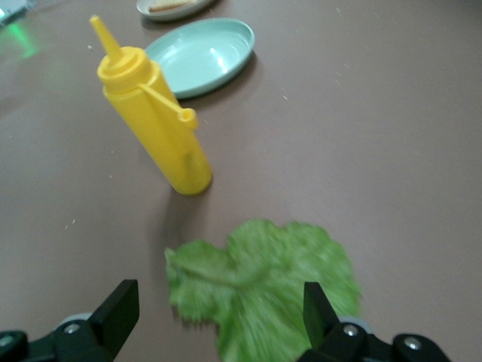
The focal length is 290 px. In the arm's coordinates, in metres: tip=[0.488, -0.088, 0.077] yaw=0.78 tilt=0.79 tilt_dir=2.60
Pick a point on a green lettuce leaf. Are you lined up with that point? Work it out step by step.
Green lettuce leaf: pixel (243, 288)
Going straight down, the gripper lands at: (250, 315)
Offset right in the picture ≈ -0.005 m
Offset up in the picture ≈ 0.020 m
Picture right, in the arm's axes = (cos(yaw), sin(yaw)) = (cos(0.78), sin(0.78)) = (0.711, 0.703)
Picture up, in the arm's axes = (-sin(yaw), cos(yaw)) = (-0.703, 0.711)
Move = offset right * picture right + offset up * picture up = -0.005 * (0.711, 0.703) + 0.020 * (-0.703, 0.711) = (-0.018, 0.011) m
New position = tip + move = (0.488, -0.088) + (-0.018, 0.011) = (0.470, -0.077) m
Length of the move = sqrt((-0.018)^2 + 0.011^2) = 0.021 m
Lined up (within 0.02 m)? 0.021 >= 0.02, so no
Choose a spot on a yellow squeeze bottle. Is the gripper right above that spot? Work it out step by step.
Yellow squeeze bottle: pixel (136, 88)
Going straight down, the gripper lands at: (250, 315)
Offset right in the picture ≈ -0.053 m
Offset up in the picture ≈ 0.130 m
Picture right, in the arm's axes = (cos(yaw), sin(yaw)) = (cos(0.78), sin(0.78)) = (0.711, 0.703)
Picture up, in the arm's axes = (-sin(yaw), cos(yaw)) = (-0.703, 0.711)
Move = offset right * picture right + offset up * picture up = -0.053 * (0.711, 0.703) + 0.130 * (-0.703, 0.711) = (-0.129, 0.055) m
New position = tip + move = (0.488, -0.088) + (-0.129, 0.055) = (0.359, -0.033) m
Length of the move = sqrt((-0.129)^2 + 0.055^2) = 0.140 m
Lined up (within 0.02 m)? 0.140 >= 0.02, so no
